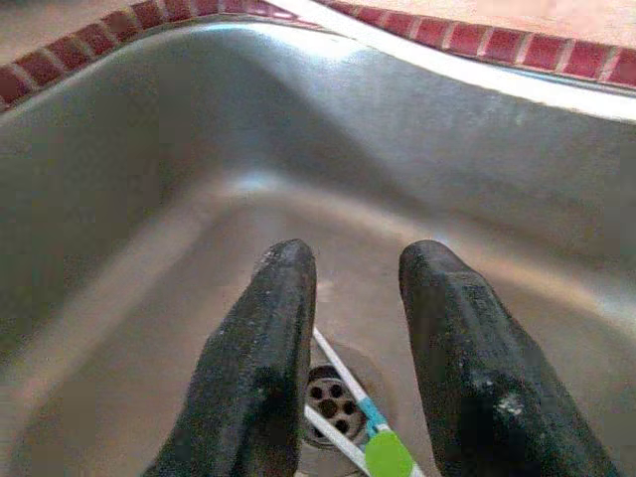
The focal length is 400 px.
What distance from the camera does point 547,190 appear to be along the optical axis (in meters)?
0.217

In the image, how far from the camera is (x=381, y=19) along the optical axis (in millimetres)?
220

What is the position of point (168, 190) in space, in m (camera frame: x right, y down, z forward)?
(-0.118, -0.035, 0.321)

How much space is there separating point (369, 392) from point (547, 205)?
6.03 inches

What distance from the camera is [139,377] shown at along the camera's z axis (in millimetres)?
264

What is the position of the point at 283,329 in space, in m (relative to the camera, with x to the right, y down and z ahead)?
(-0.005, 0.015, 0.064)

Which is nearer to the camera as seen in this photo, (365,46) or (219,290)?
(365,46)

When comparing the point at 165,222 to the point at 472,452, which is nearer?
the point at 472,452

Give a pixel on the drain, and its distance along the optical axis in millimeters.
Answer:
(329, 392), 253 millimeters

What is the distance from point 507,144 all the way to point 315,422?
193 millimetres

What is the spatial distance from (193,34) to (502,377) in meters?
0.269

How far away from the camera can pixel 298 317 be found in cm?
6.8

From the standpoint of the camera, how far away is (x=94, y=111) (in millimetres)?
252

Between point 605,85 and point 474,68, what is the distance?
0.057 m

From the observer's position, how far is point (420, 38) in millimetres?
209

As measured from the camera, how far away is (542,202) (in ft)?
0.738

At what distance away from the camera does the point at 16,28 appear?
228 mm

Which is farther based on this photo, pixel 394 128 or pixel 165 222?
pixel 165 222
